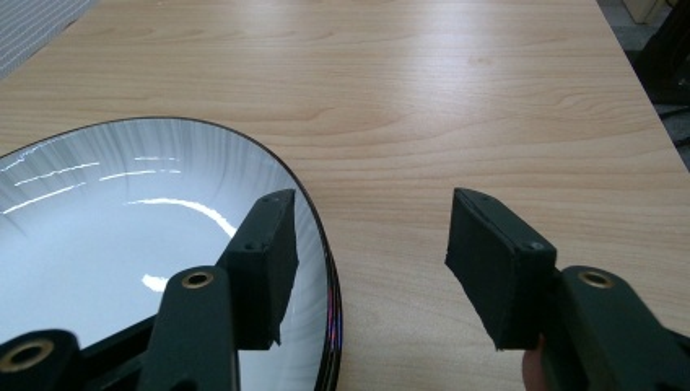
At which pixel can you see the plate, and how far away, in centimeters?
(122, 237), 15.9 centimeters

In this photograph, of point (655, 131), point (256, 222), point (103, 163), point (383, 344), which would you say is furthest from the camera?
point (655, 131)

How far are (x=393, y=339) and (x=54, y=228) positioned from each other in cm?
15.8

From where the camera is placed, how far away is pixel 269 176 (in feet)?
0.44

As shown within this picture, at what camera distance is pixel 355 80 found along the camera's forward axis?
0.825 ft

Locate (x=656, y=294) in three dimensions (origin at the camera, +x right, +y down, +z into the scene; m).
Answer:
(0.130, 0.041, 0.147)

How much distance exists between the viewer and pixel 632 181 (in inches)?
7.15

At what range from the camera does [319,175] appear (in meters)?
0.20

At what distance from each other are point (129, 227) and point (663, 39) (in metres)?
1.52

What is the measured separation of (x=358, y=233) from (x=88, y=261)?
122 millimetres

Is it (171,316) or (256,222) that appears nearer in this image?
(171,316)

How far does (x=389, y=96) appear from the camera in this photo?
0.24 meters

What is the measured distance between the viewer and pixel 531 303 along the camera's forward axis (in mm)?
69

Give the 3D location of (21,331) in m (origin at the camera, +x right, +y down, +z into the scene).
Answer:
(-0.129, 0.054, 0.140)

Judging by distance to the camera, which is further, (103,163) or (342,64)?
(342,64)

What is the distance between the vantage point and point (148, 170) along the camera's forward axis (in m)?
0.17

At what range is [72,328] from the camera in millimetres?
140

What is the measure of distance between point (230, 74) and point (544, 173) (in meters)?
0.22
